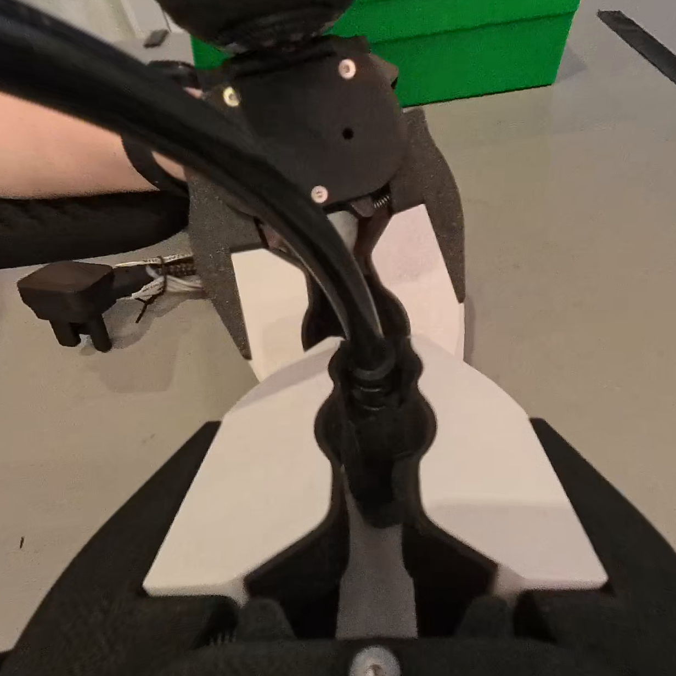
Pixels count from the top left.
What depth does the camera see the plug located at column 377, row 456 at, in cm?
14.8 cm.

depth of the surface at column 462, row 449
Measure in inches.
3.3 in.

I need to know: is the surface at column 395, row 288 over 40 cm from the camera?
No.

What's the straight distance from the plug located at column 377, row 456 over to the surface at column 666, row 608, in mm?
100 mm.

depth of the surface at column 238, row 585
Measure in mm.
63 mm.

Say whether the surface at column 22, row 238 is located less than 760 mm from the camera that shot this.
Yes.

